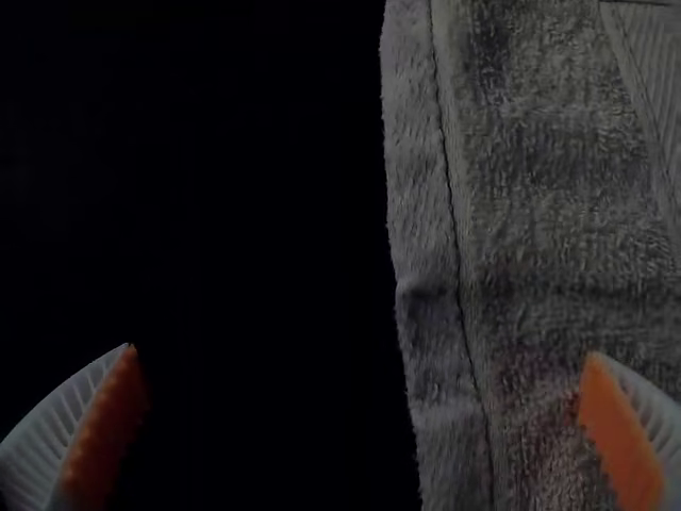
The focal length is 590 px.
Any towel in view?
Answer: Yes.
